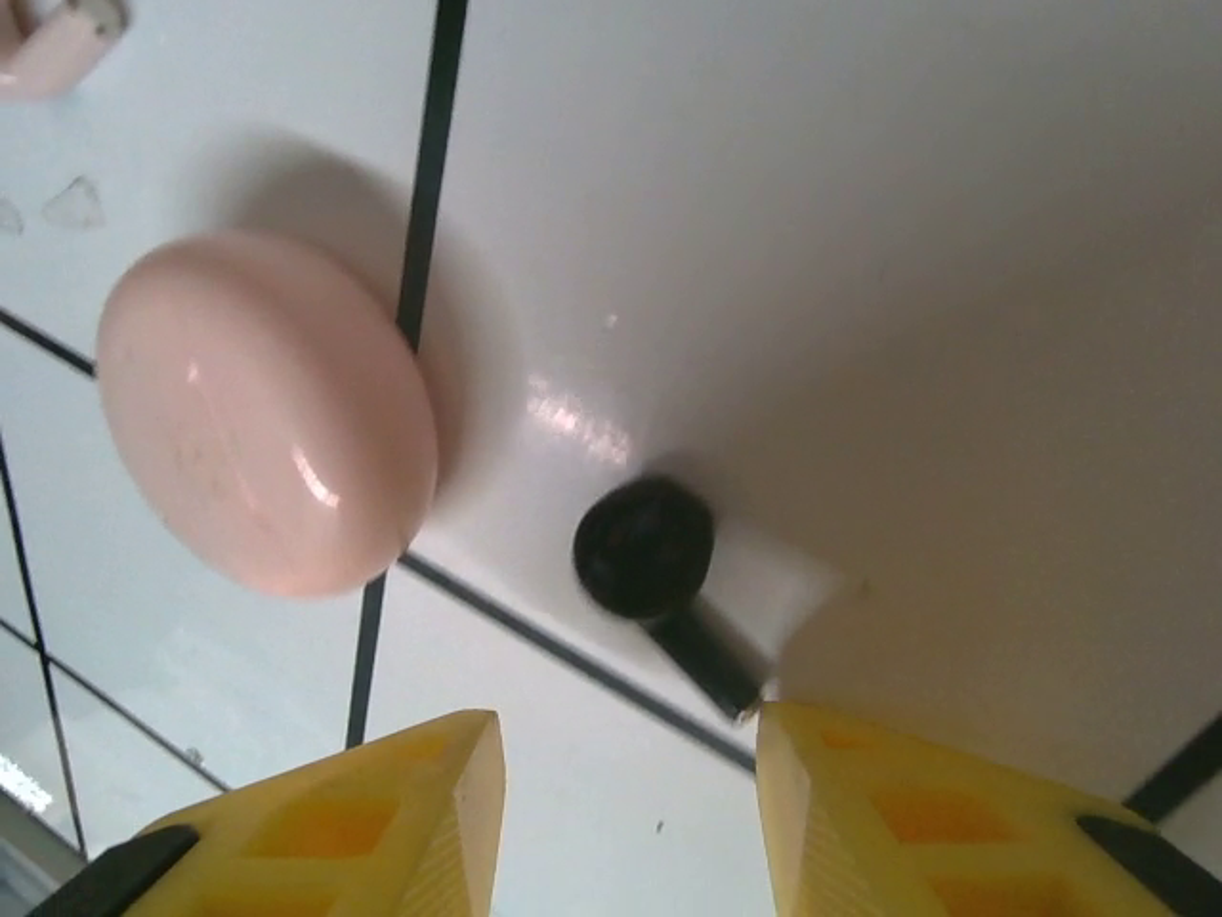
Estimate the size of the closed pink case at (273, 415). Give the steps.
Actual span ≈ 4.8 cm
Edge pixels: (161, 247), (379, 574)
Span in the image = √((379 − 161)² + (574 − 247)²) = 393 px
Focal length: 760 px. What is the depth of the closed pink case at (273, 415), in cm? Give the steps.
Distance from the camera = focal length × actual span / span in the image = 760 × 4.8 / 393 = 9.3 cm
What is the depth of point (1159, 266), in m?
0.060
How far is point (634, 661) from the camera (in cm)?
10.3
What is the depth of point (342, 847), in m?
0.073
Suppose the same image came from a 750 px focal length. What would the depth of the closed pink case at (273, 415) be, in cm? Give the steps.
Distance from the camera = focal length × actual span / span in the image = 750 × 4.8 / 393 = 9.2 cm
